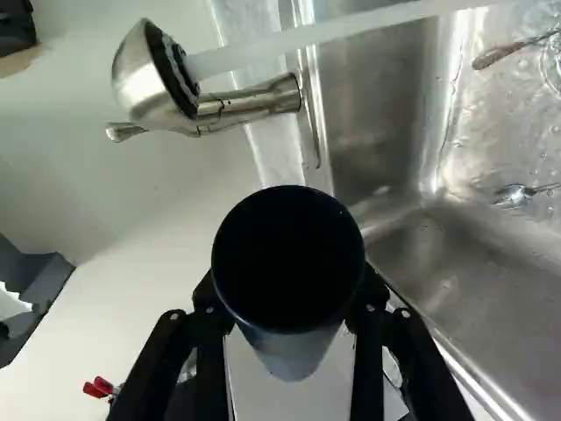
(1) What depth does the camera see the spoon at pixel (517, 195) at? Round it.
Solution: About 0.29 m from the camera.
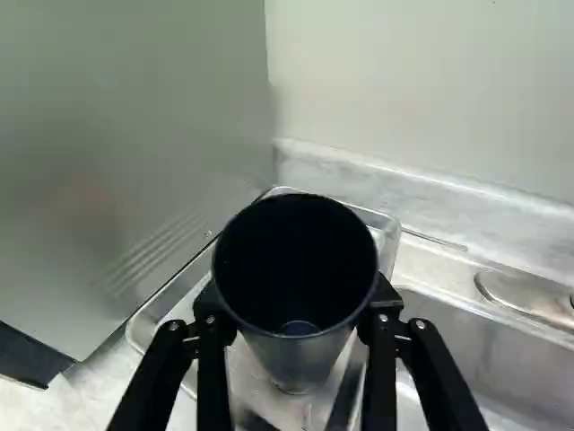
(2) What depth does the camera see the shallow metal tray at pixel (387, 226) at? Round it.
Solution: About 0.35 m from the camera.
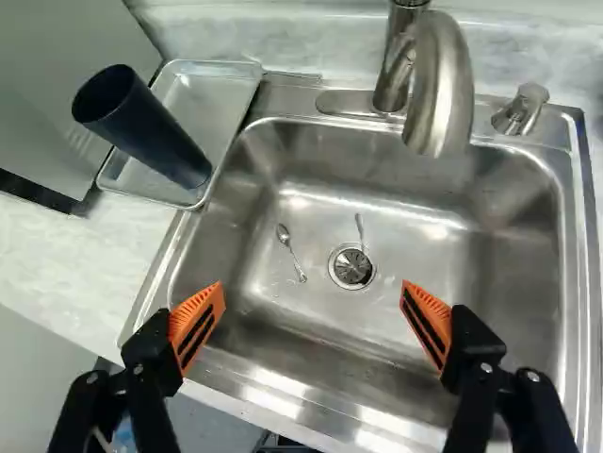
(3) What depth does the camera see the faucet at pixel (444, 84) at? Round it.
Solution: About 0.16 m from the camera.
